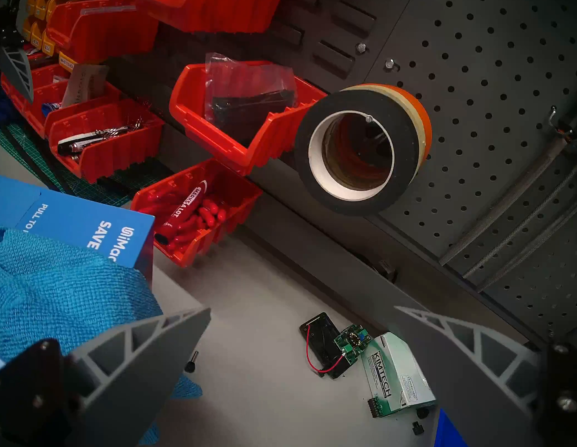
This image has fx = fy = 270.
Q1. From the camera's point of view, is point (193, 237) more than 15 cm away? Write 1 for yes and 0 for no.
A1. 1

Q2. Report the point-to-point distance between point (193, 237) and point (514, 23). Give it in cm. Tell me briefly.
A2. Approximately 43 cm.

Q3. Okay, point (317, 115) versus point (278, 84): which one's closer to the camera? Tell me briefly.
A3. Closer: point (317, 115)

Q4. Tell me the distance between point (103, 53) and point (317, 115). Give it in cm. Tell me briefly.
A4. Close to 37 cm.

